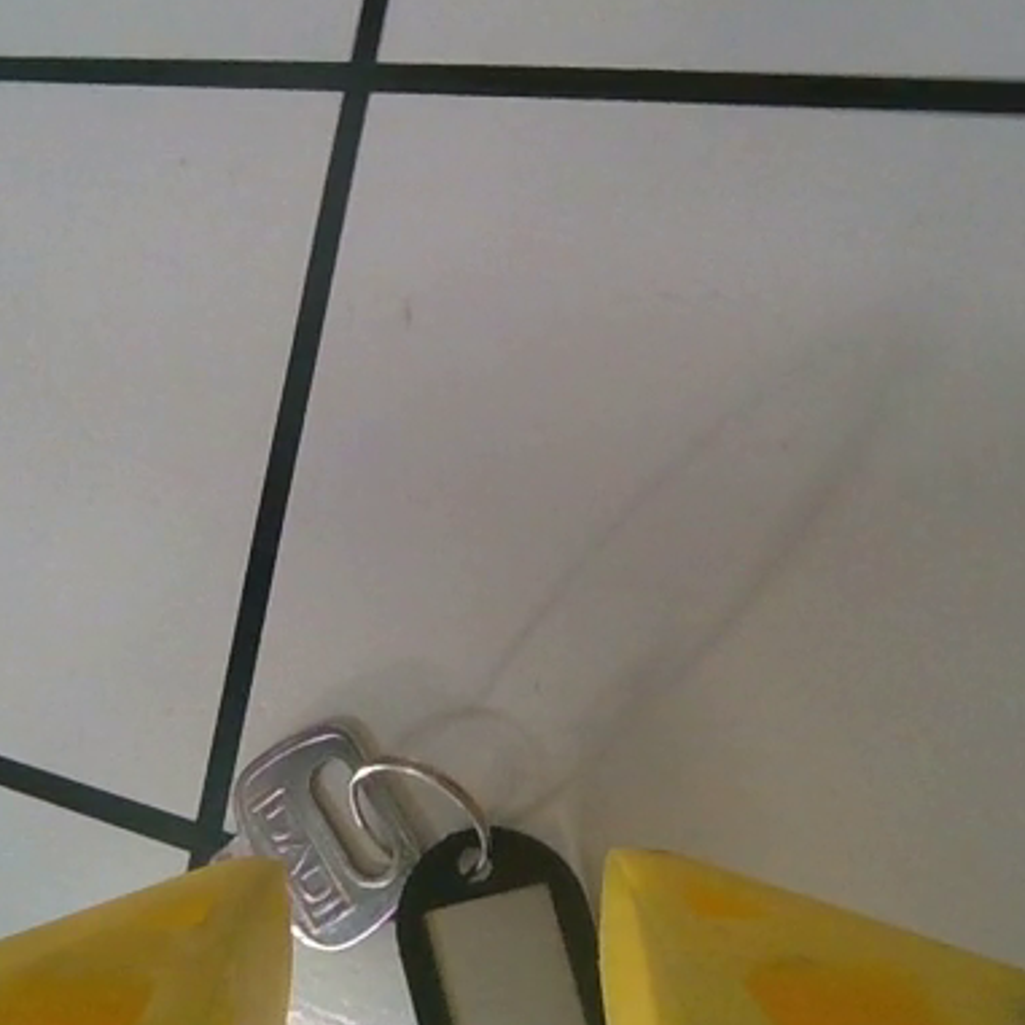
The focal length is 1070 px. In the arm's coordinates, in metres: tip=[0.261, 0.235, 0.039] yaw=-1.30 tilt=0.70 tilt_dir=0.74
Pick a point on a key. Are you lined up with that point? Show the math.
Key: pixel (308, 835)
Where the gripper would land if lowered straight down: (534, 855)
Error right in the image ≈ -0.029 m
Error up in the image ≈ 0.002 m
Image right, in the arm's axes = (cos(yaw), sin(yaw)) = (cos(-1.30), sin(-1.30)) = (0.267, -0.964)
Image up, in the arm's axes = (-sin(yaw), cos(yaw)) = (0.964, 0.267)
Move = error right × image right + error up × image up = -0.029 × (0.267, -0.964) + 0.002 × (0.964, 0.267) = (-0.006, 0.028) m
Target = tip + move = (0.261, 0.235) + (-0.006, 0.028) = (0.255, 0.263) m
Length of the move = √((-0.006)² + 0.028²) = 0.029 m
Lined up (within 0.02 m)? 0.029 ≥ 0.02, so no
